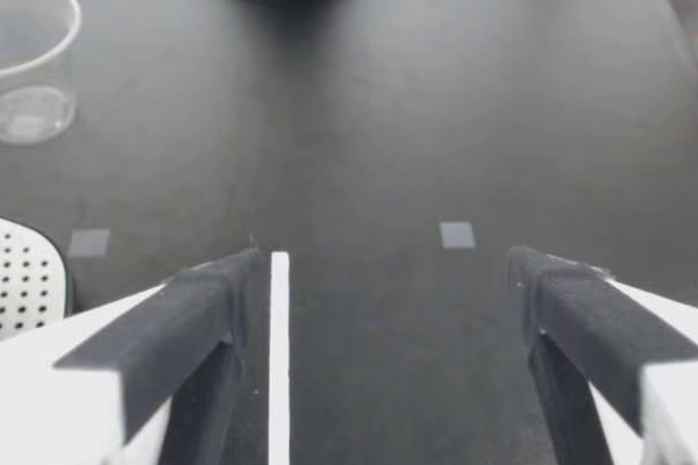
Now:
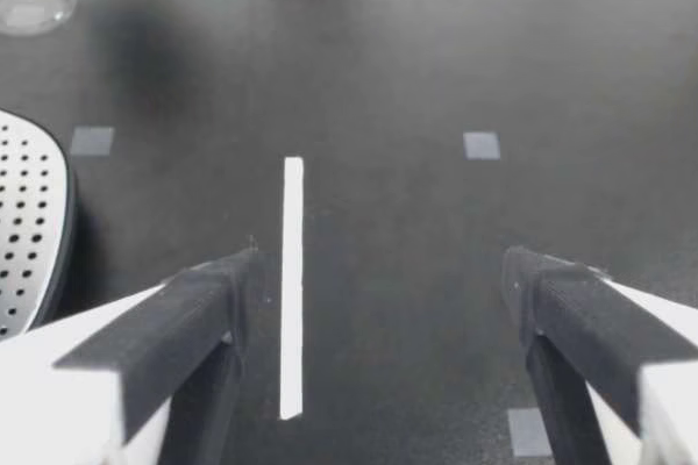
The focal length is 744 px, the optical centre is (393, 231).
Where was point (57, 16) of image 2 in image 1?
[57, 125]
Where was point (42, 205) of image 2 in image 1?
[42, 309]
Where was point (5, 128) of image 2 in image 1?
[7, 236]
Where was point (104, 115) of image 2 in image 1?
[99, 218]
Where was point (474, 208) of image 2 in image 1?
[450, 296]
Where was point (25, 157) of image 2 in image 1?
[26, 263]
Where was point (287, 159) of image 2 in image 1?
[274, 254]
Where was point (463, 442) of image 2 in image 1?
out of view
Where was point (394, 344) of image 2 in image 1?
[377, 431]
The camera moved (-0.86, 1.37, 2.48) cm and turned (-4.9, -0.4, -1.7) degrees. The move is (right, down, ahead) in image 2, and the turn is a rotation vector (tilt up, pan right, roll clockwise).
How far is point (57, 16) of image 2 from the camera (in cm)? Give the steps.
Match in image 1: (57, 125)
Lens distortion: small
Corrected for the turn = (57, 125) rotated by (4.9, 0.4, 1.7) degrees = (62, 50)
Disparity in y = 50 - 16 = 34 px
Pixels from centre = 50 - 231 = -181 px
Depth = (focal length · move down - pixels from centre · move ahead) / disparity = (744 · 1.37 - (-181) · 2.48) / 34 = (1019.28 - (-448.88)) / 34 = 1468.16 / 34 = 43.2 cm
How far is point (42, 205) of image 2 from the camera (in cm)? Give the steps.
Match in image 1: (42, 309)
Lens distortion: small
Corrected for the turn = (42, 309) rotated by (4.9, 0.4, 1.7) degrees = (49, 235)
Disparity in y = 235 - 205 = 30 px
Pixels from centre = 235 - 231 = 4 px
Depth = (focal length · move down - pixels from centre · move ahead) / disparity = (744 · 1.37 - 4 · 2.48) / 30 = (1019.28 - 9.92) / 30 = 1009.36 / 30 = 33.6 cm
